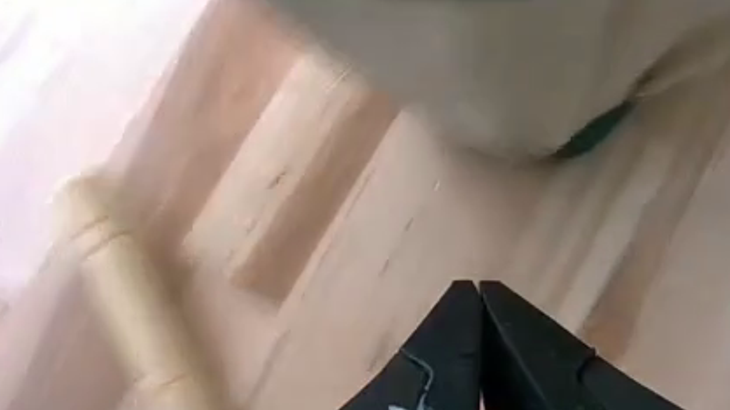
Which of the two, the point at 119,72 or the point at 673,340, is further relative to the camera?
the point at 119,72

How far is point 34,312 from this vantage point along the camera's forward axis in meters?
0.22

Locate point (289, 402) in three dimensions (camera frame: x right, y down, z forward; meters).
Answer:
(-0.025, 0.066, 0.191)

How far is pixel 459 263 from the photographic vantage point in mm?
187

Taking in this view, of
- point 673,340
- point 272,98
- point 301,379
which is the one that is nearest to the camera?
point 673,340

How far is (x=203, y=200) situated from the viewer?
0.691 ft

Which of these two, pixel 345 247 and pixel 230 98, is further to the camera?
pixel 230 98

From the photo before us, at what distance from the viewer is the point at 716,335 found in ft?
0.54

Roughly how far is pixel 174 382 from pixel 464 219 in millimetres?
108

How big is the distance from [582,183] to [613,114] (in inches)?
0.97

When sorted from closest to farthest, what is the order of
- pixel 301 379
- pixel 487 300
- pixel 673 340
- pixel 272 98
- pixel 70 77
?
pixel 487 300 → pixel 673 340 → pixel 301 379 → pixel 272 98 → pixel 70 77

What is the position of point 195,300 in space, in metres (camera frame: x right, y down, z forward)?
(-0.059, 0.034, 0.204)

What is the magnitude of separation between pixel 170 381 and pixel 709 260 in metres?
0.18

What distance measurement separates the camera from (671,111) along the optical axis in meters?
0.18

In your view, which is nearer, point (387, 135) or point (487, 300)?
point (487, 300)

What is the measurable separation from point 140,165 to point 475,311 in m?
0.17

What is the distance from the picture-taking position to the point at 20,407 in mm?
211

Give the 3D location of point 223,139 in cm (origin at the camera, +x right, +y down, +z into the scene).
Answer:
(-5.1, -2.4, 21.4)

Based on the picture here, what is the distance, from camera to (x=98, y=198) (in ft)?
0.65

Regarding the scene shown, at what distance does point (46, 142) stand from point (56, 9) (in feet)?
0.18

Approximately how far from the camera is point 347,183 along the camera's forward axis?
200mm

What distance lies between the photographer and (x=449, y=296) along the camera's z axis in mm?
95
